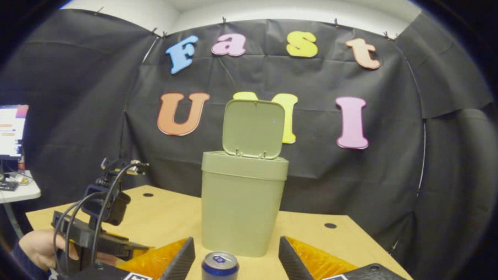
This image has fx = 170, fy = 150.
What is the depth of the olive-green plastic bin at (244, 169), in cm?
38.5
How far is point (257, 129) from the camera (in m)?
0.55
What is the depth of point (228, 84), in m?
0.91
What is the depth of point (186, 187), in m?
0.93
